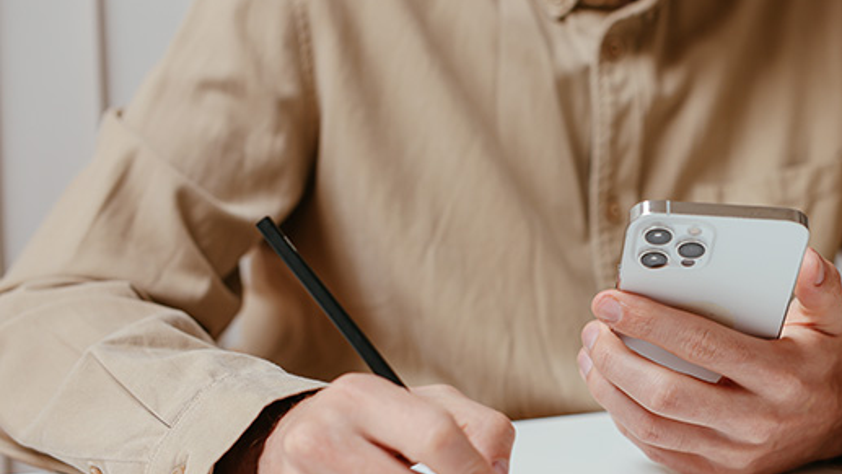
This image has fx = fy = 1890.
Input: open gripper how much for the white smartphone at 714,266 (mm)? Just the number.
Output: 69
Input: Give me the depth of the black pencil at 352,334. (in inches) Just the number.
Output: 30.3
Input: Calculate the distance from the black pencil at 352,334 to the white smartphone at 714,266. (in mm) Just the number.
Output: 154
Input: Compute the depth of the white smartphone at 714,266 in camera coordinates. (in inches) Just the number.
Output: 28.6
